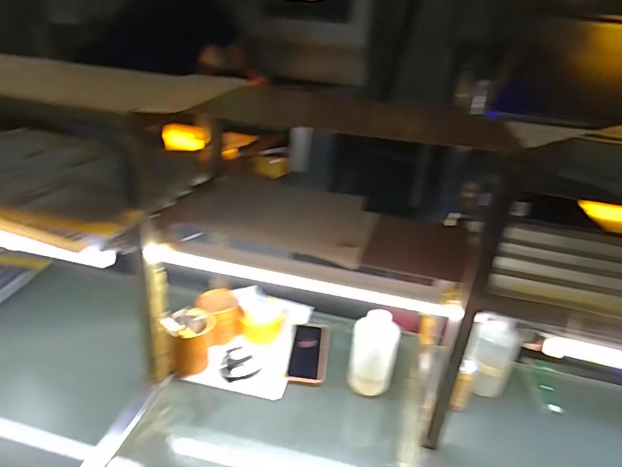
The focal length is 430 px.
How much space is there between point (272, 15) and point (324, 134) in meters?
0.902

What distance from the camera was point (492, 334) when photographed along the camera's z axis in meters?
0.801

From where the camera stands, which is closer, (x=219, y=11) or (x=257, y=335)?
(x=257, y=335)

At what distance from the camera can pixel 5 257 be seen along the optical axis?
1102 mm

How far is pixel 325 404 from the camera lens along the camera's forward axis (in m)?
0.800

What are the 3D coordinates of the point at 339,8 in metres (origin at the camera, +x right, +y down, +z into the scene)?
(0.147, -1.150, 2.187)

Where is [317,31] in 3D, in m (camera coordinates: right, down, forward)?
(0.035, -1.064, 2.259)

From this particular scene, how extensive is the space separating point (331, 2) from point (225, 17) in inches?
21.74

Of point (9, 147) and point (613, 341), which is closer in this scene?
point (613, 341)

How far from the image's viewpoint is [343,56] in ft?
7.839

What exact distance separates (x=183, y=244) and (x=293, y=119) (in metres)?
1.983

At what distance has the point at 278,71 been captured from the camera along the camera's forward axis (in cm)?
237.6

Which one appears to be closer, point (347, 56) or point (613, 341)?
point (613, 341)

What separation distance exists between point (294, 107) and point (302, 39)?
40.8 cm

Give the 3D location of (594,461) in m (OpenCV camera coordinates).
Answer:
(0.681, 0.547, 1.029)

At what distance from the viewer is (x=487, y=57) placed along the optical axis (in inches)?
85.55

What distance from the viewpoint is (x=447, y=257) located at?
2.847ft

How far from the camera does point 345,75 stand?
2447 mm

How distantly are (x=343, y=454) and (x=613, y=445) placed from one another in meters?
0.730

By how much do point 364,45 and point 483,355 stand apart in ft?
6.715

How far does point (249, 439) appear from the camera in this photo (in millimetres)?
740

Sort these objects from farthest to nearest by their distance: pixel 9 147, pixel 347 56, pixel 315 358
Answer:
1. pixel 347 56
2. pixel 9 147
3. pixel 315 358

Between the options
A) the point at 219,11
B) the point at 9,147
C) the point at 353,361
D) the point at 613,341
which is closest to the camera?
the point at 613,341
